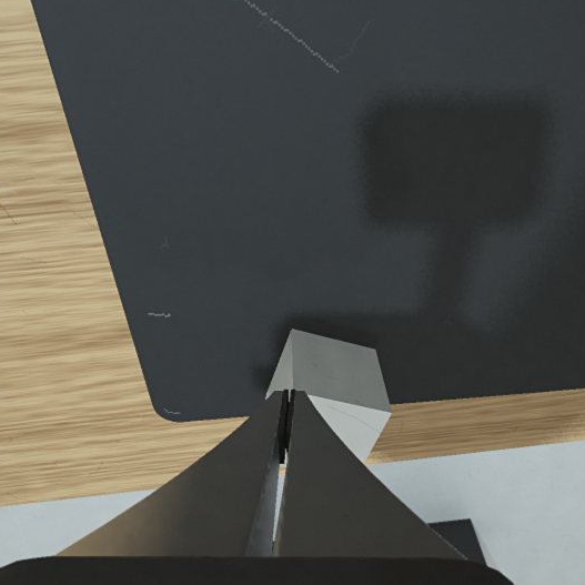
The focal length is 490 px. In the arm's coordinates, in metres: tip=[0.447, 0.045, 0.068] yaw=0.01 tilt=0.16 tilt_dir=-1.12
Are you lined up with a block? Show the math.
Block: at (336, 386)
Where the gripper would land: (288, 301)
Error right in the picture ≈ 0.017 m
Error up in the picture ≈ -0.019 m
Picture right, in the arm's axes = (cos(yaw), sin(yaw)) = (cos(0.01), sin(0.01)) = (1.000, 0.010)
Picture up, in the arm's axes = (-sin(yaw), cos(yaw)) = (-0.010, 1.000)
Move = error right × picture right + error up × picture up = 0.017 × (1.000, 0.010) + (-0.019) × (-0.010, 1.000) = (0.017, -0.019) m
Target = tip + move = (0.447, 0.045) + (0.017, -0.019) = (0.464, 0.026) m
Distance to move = √(0.017² + (-0.019)²) = 0.025 m
Lined up (within 0.02 m)? 0.025 ≥ 0.02, so no
